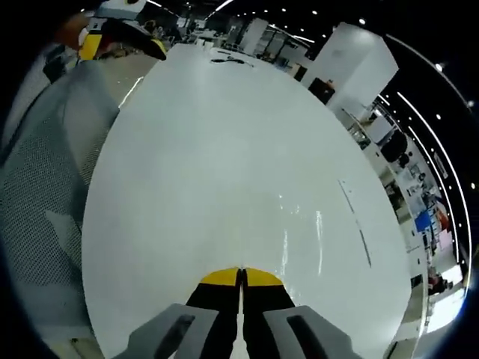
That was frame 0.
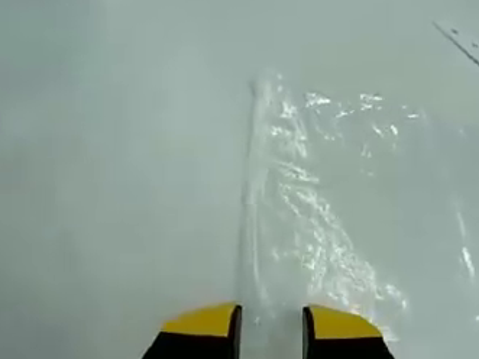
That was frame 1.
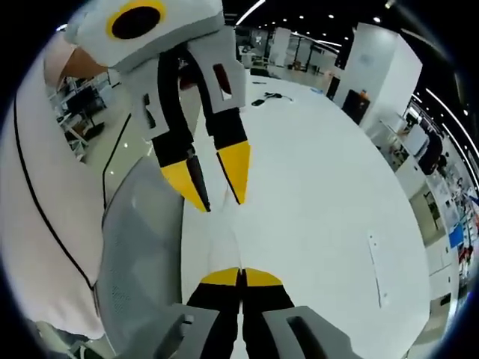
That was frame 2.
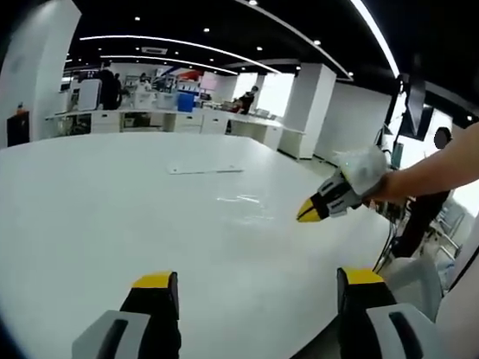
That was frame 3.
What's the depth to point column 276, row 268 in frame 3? 0.309 m
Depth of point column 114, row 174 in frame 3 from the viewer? 0.479 m
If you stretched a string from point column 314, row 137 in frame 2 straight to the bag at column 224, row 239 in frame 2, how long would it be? 0.627 m
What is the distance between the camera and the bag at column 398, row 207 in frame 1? 0.156 m
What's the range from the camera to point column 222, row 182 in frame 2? 0.461 m
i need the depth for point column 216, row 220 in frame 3 0.411 m
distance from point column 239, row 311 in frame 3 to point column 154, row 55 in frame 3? 7.206 m
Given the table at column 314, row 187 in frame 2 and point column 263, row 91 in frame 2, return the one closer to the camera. The table at column 314, row 187 in frame 2
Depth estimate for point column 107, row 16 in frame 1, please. 0.234 m
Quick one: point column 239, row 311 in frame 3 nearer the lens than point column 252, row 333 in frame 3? Nope
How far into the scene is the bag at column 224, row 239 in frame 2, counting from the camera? 0.364 m
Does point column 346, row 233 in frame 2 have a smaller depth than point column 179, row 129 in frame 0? Nope
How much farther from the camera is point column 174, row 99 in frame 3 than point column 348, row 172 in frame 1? 2.237 m
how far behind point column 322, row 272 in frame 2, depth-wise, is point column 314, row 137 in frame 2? 0.342 m
